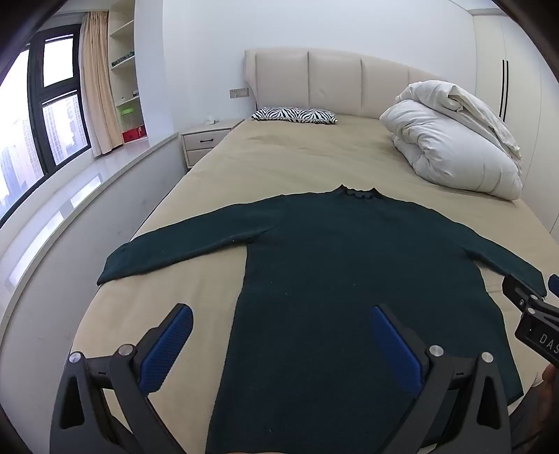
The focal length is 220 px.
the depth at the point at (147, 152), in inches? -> Looking through the camera, the point at (147, 152) is about 45.9in away.
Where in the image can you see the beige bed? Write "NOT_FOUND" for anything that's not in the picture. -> (297, 157)
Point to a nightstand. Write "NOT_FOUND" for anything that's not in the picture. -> (206, 141)
